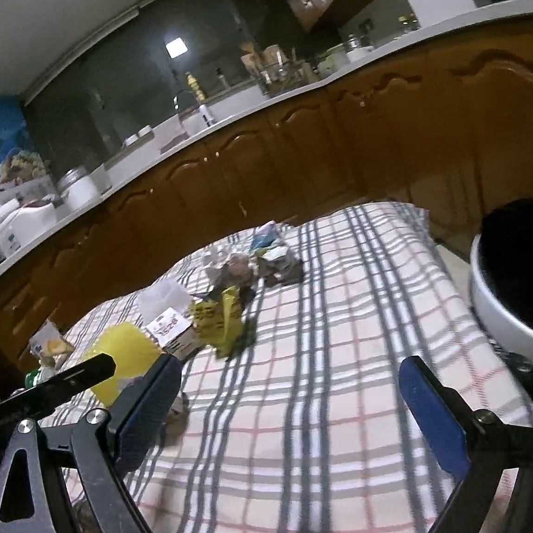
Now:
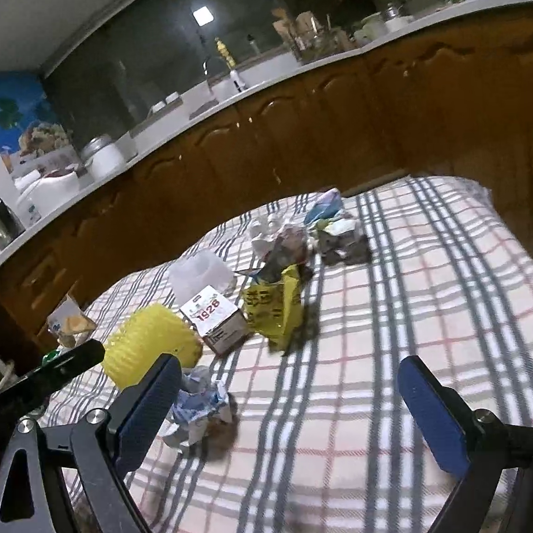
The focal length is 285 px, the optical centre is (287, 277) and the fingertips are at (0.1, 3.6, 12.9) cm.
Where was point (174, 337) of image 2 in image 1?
[142, 350]
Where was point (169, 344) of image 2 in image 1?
[138, 357]
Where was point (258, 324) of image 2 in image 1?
[205, 334]
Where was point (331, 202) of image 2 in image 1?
[269, 233]
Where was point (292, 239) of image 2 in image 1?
[238, 266]
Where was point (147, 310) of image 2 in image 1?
[120, 329]
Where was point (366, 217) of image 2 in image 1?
[304, 244]
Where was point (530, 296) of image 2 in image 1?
[433, 298]
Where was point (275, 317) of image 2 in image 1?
[218, 328]
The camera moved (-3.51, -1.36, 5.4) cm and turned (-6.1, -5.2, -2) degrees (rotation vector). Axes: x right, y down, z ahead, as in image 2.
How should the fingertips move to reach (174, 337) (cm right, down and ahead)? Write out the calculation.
Match in image 1: (142, 350)
Lens distortion: too large to triangulate
Depth by eye: about 26.4 cm
Right of the camera: about -11.2 cm
Down from the camera: about 6.0 cm
Offset = (right, down, depth) - fingertips = (-11.2, 6.0, 26.4) - (0.1, 3.6, 12.9) = (-11.3, 2.4, 13.5) cm
Between the fingers? no
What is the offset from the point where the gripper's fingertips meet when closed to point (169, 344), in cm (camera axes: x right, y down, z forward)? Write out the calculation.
Match in image 1: (138, 357)
Lens distortion: too large to triangulate
Depth by eye: about 25.8 cm
Right of the camera: about -11.6 cm
Down from the camera: about 6.7 cm
Offset = (right, down, depth) - fingertips = (-11.6, 6.7, 25.8) - (0.1, 3.6, 12.9) = (-11.7, 3.1, 12.9) cm
Between the fingers? no
